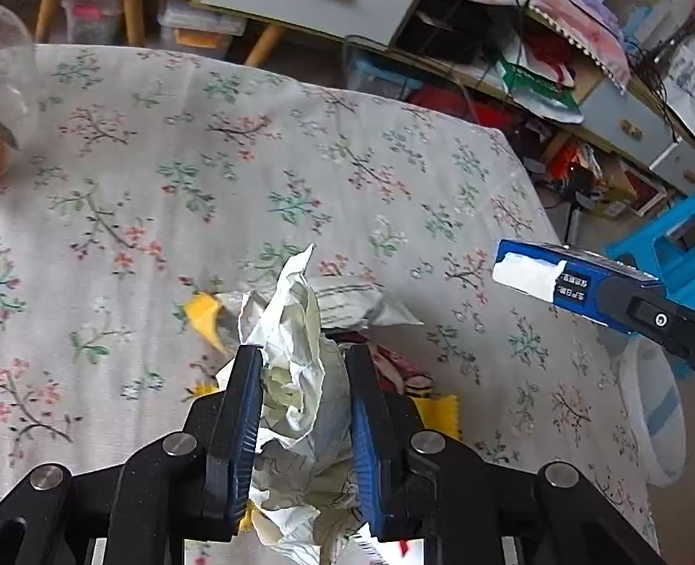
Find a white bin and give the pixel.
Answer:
(652, 410)

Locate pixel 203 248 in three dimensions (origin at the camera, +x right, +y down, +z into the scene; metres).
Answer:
(-0.082, -0.019, 0.241)

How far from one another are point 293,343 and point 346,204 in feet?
0.694

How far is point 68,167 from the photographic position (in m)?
0.225

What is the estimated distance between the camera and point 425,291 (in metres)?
0.302

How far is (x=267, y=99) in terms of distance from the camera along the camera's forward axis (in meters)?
0.328

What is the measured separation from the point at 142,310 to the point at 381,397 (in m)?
0.159

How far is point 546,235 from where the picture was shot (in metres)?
0.411

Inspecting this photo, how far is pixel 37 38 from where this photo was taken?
589mm

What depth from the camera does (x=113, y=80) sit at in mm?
270

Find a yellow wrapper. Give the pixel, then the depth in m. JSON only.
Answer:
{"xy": [205, 316], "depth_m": 0.188}

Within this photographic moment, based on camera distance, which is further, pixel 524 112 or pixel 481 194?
pixel 524 112

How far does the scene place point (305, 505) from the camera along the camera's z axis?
0.101 m

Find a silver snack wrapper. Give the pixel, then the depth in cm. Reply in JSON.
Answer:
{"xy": [356, 305], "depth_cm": 21.1}

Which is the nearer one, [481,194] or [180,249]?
[180,249]

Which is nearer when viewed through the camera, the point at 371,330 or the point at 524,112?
the point at 371,330

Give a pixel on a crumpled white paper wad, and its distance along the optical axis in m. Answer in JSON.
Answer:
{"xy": [302, 395], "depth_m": 0.106}

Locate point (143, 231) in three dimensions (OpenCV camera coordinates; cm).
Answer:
(-11.5, -2.8, 22.9)

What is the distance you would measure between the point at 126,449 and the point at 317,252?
164 mm

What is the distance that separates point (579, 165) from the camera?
1.019 meters

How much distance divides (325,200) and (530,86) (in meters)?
0.763
